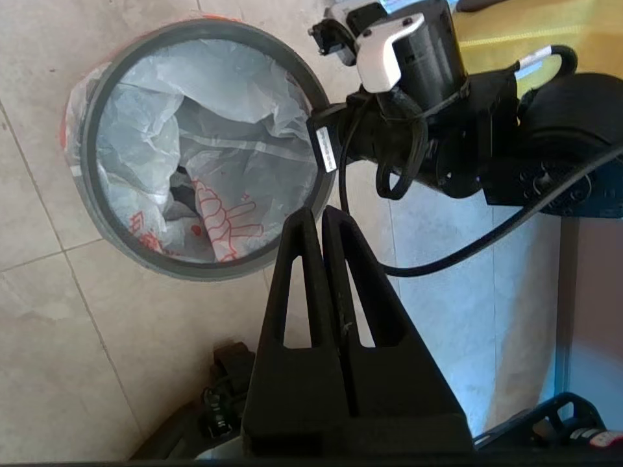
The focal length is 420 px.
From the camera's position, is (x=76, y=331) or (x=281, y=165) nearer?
(x=281, y=165)

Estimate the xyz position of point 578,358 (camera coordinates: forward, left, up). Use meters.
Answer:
(1.283, -0.785, -0.370)

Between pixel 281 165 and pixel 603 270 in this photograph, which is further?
pixel 603 270

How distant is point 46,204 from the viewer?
1.967ft

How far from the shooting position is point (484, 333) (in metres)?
1.16

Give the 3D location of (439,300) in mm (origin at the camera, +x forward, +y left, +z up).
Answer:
(1045, -308, -164)

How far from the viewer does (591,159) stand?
0.754 ft

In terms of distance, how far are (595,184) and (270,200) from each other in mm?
319

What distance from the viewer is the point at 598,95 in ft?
0.81

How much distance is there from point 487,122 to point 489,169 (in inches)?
1.13

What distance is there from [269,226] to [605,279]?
1053 millimetres

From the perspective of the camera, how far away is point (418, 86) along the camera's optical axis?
251 mm

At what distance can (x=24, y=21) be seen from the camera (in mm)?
544

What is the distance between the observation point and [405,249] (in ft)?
3.16

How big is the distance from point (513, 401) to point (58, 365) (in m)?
1.24

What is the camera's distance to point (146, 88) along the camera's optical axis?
1.245 feet

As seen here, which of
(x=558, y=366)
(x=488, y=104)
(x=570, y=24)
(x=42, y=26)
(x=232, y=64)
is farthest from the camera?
(x=558, y=366)

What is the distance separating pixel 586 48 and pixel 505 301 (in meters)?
0.71

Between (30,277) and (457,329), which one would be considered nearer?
(30,277)

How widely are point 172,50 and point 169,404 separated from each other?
64.7 cm

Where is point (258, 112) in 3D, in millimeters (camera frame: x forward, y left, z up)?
(433, 56, 125)

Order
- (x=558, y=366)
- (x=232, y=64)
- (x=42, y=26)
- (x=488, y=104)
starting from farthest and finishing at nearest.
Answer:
(x=558, y=366) → (x=42, y=26) → (x=232, y=64) → (x=488, y=104)

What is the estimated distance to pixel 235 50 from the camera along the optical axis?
400 mm
